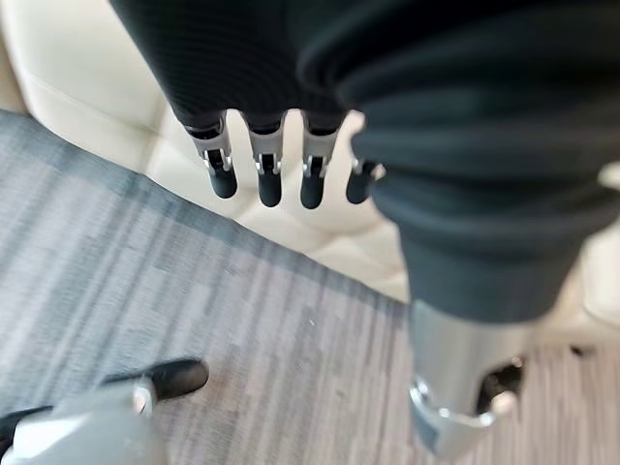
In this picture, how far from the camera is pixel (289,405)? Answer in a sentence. The depth of pixel (289,405) is 69.9 cm.
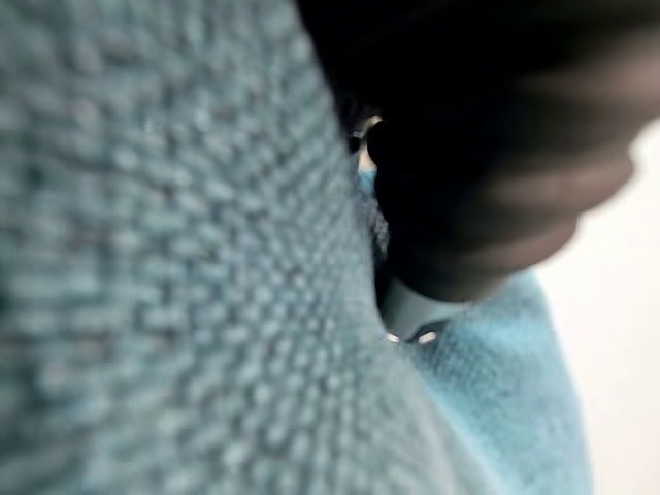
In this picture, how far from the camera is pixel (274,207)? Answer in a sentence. The depth of pixel (274,207) is 9.1 cm.
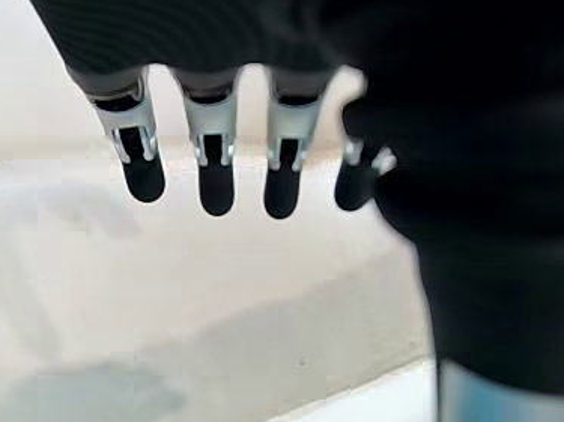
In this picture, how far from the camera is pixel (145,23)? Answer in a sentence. The depth of pixel (145,23) is 9.0 cm.
